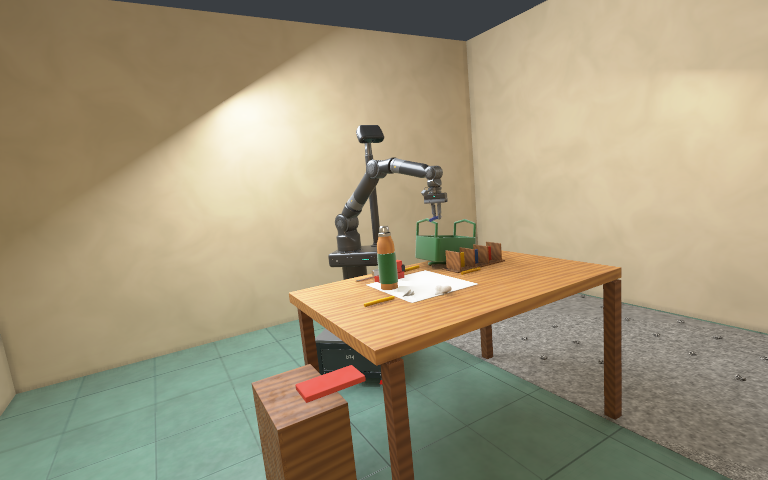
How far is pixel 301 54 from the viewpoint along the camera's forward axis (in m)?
3.591

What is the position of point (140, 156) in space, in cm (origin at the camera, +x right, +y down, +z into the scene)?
(-186.5, -64.0, 303.8)

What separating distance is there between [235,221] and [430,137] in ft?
7.408

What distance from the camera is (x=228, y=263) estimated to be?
11.248 ft

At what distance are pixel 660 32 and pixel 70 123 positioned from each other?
4.286 m

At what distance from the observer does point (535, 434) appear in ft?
6.113

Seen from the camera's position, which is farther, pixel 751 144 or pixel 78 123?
pixel 78 123

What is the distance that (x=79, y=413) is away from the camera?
8.020 feet

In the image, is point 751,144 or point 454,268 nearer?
point 454,268

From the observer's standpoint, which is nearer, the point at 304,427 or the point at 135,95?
the point at 304,427

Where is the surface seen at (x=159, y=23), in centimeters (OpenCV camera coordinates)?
(-171.3, -165.2, 302.7)

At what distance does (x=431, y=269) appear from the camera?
7.056ft

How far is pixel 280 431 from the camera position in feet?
4.341

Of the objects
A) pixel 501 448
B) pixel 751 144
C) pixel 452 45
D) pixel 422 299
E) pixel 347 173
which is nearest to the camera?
pixel 422 299

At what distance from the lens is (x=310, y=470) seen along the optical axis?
54.78 inches

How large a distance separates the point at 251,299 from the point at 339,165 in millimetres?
1502

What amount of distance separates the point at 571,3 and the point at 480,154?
166.1 centimetres

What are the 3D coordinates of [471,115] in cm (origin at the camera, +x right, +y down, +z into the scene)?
(102.2, -145.5, 463.5)

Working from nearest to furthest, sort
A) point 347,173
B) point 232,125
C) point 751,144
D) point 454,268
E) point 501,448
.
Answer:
point 501,448, point 454,268, point 751,144, point 232,125, point 347,173

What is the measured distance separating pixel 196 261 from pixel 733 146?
4.014 m

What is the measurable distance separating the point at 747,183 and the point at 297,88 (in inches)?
136.57

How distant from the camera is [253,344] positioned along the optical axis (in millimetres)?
3279

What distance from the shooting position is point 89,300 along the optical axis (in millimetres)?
2954
